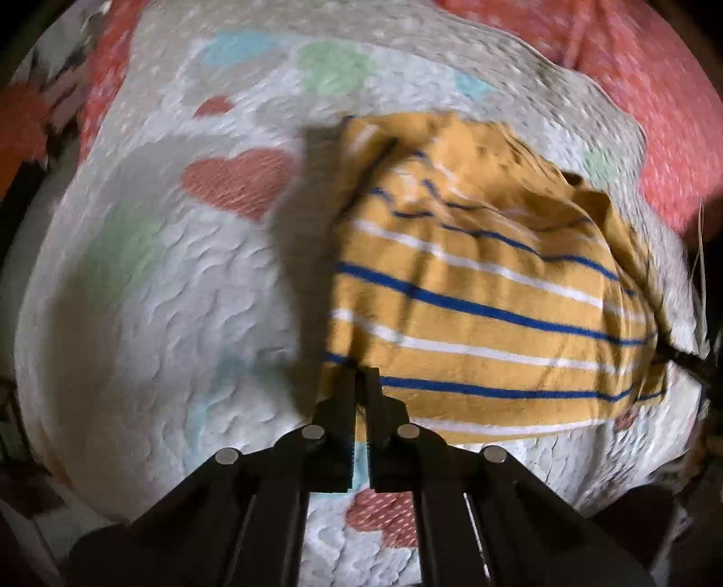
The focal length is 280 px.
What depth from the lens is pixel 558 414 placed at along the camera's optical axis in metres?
0.125

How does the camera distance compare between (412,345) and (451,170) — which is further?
(451,170)

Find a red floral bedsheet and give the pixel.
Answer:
[655, 90]

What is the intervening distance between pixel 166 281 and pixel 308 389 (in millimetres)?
110

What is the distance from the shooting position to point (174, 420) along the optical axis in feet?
0.385

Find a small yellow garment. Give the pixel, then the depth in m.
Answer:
(475, 289), 0.125 m

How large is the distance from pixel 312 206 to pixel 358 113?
0.475 ft

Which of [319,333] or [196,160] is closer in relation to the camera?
[319,333]

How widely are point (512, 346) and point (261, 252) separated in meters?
0.154

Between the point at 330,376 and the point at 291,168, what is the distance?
0.173m

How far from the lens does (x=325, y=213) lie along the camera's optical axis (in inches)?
7.44

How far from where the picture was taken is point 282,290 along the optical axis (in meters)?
0.154

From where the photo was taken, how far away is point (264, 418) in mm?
127

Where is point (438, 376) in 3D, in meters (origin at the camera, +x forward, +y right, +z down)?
(0.125, 0.038, 0.035)

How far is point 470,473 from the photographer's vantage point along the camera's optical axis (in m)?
0.064

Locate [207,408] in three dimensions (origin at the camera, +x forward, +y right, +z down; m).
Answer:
(0.123, -0.080, 0.056)

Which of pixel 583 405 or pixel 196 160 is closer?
pixel 583 405

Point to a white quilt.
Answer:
(158, 294)

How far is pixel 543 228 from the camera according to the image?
0.509 feet

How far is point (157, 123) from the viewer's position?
200mm
